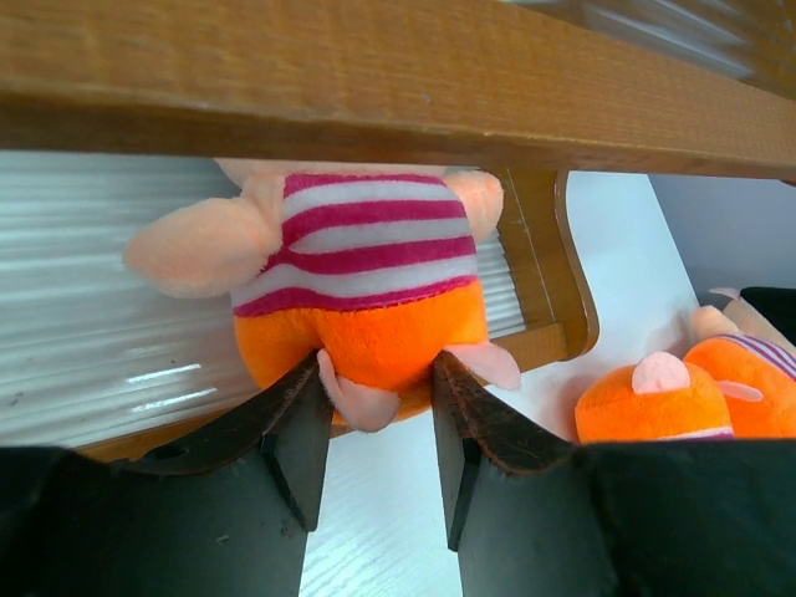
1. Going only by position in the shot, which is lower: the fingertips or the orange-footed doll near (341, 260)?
the fingertips
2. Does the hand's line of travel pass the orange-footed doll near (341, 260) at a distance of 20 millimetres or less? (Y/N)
N
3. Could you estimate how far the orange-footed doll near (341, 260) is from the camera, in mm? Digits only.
120
